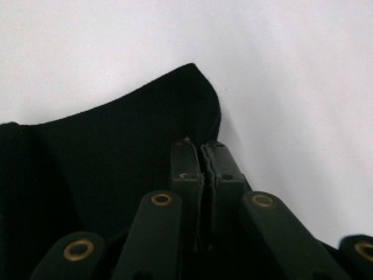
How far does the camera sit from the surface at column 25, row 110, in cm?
12.0
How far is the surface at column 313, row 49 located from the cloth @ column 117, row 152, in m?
0.133
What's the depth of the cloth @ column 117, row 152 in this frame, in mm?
98
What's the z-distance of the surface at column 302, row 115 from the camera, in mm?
145
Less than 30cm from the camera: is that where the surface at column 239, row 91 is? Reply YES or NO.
YES.
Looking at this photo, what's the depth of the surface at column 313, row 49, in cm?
15.6
